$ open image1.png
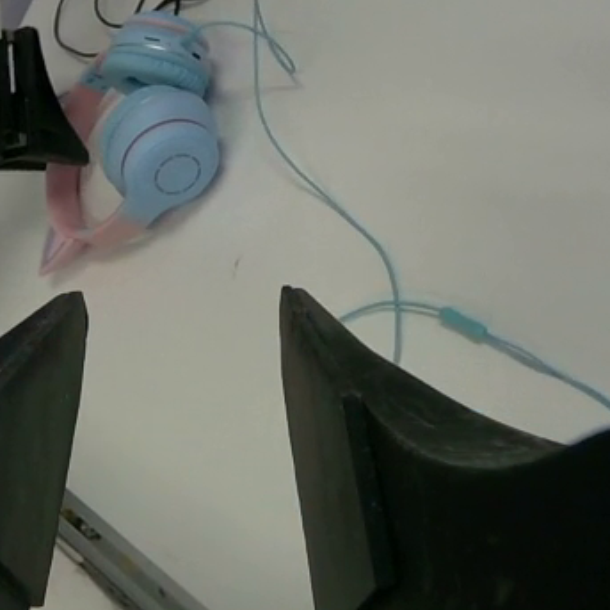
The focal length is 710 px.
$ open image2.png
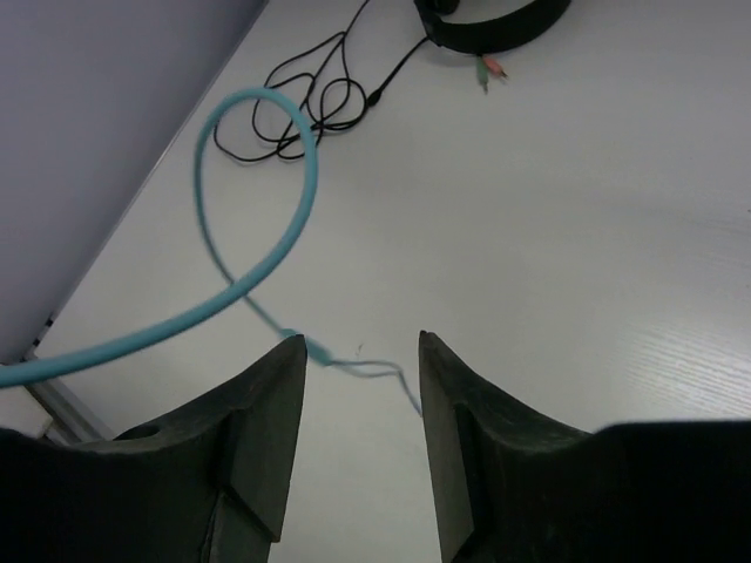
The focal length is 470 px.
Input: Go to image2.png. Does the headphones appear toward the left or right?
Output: Right.
